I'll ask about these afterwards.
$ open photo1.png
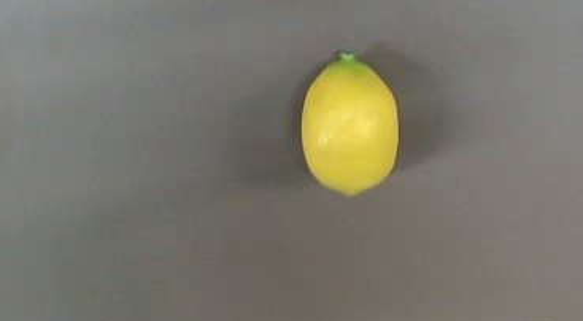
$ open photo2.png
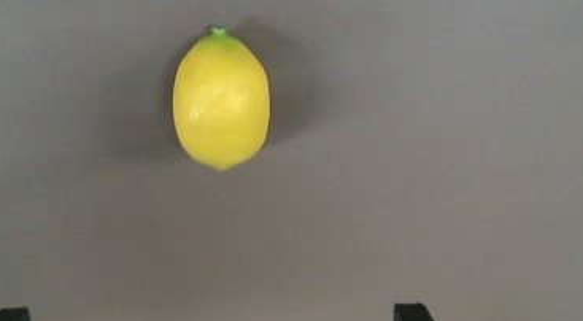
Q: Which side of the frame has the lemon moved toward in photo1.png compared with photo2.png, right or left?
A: right
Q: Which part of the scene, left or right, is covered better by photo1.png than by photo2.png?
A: left
